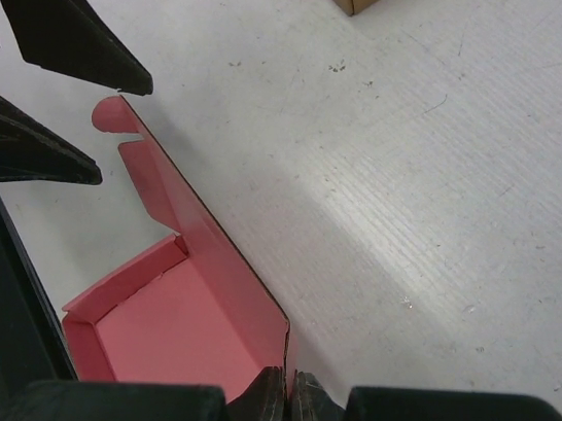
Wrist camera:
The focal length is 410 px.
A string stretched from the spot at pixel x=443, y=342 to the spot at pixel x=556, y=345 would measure 5.3 cm.
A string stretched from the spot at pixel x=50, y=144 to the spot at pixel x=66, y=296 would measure 14.1 cm.
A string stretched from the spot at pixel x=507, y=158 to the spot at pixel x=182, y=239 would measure 19.3 cm.
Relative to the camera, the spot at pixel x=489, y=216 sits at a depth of 21.7 cm.
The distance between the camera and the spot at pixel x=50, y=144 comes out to 17.8 cm.
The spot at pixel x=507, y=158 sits 22.2 cm from the camera.
